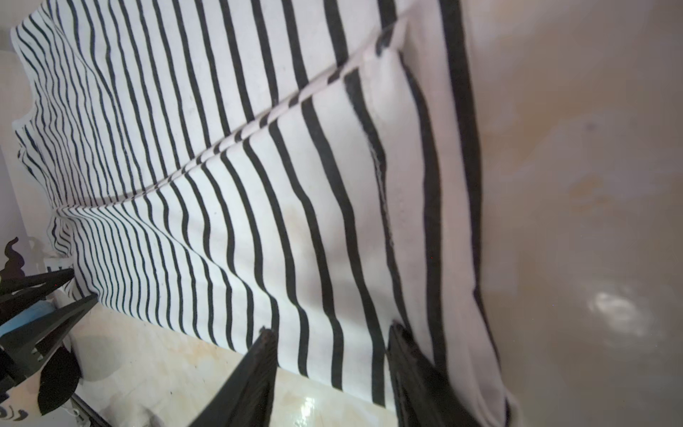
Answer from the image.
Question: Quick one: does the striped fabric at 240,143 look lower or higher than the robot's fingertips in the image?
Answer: higher

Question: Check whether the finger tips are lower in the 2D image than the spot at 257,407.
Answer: no

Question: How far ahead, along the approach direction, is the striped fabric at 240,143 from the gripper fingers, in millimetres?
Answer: 50 mm

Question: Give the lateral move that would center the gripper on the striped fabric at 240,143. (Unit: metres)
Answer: left: 0.041 m

